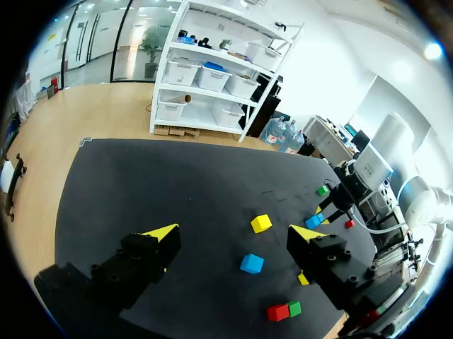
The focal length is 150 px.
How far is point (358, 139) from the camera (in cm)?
196.7
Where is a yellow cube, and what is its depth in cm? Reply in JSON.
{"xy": [262, 222], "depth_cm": 30.2}
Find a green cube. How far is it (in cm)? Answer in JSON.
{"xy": [323, 190], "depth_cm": 51.7}
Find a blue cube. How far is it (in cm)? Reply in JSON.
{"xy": [252, 263], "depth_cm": 23.2}
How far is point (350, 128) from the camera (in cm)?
234.1
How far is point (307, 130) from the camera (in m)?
2.543
